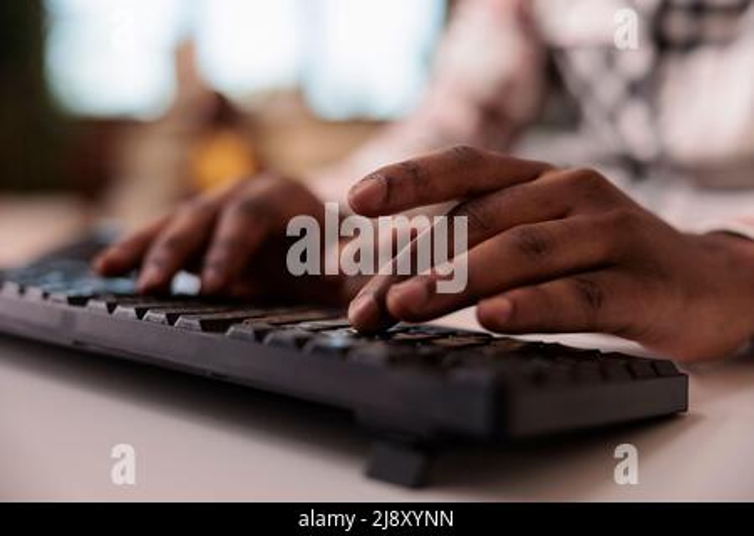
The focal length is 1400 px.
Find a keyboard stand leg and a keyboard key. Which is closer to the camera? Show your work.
Keyboard stand leg: at (399, 463), depth ≈ 32.4 cm
Keyboard key: at (216, 320), depth ≈ 37.8 cm
Comparison: 32.4 < 37.8
Answer: keyboard stand leg
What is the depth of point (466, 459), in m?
0.342
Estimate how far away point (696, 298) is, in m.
0.422
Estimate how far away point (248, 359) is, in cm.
35.6
